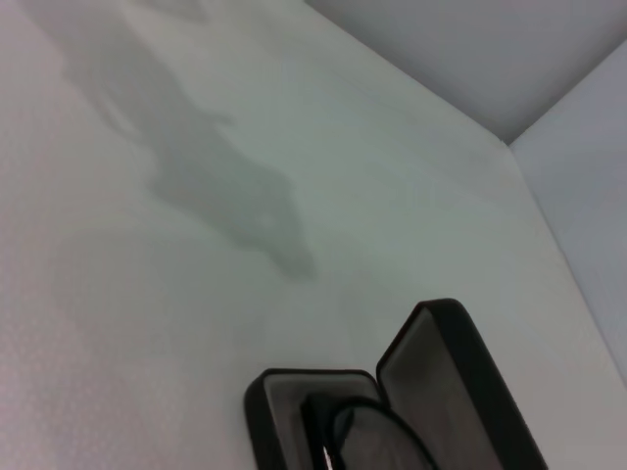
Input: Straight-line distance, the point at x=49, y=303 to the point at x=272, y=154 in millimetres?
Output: 187
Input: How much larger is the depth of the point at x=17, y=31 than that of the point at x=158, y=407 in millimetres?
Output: 70
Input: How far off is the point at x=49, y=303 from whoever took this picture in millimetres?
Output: 222
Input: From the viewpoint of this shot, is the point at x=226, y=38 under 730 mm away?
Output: yes
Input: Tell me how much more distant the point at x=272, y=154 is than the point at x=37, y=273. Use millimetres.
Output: 151
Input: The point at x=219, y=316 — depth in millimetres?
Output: 270
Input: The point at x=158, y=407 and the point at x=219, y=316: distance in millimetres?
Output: 55
